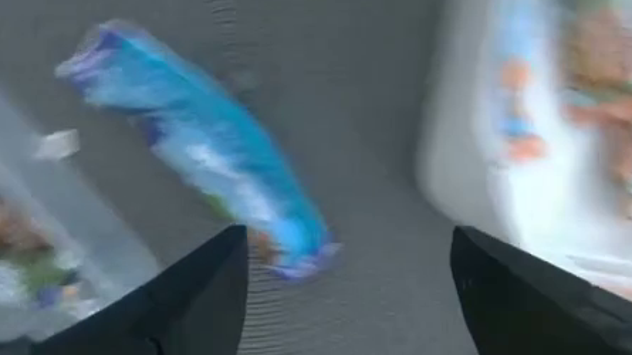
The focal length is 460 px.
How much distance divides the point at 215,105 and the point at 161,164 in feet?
0.136

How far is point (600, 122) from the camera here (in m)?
0.225

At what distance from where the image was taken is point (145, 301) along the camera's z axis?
0.068 m

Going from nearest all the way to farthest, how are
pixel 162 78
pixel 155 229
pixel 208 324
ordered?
pixel 208 324 < pixel 162 78 < pixel 155 229

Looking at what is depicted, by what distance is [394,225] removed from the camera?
8.76 inches

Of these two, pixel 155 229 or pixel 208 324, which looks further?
pixel 155 229

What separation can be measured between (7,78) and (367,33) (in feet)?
0.527

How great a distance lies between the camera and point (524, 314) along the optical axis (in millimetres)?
75

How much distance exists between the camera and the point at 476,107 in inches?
7.56

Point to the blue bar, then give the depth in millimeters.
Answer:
(205,145), 185 millimeters

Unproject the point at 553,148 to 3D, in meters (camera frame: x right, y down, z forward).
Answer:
(0.117, -0.014, 0.228)

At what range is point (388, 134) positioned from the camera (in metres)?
0.220

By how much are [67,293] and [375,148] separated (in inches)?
5.91

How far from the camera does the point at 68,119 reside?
197 mm

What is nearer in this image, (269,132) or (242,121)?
(242,121)

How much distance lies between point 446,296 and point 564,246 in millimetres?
64

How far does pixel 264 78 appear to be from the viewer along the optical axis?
0.210 meters

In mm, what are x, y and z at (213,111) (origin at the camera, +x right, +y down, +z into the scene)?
(-41, -27, 184)
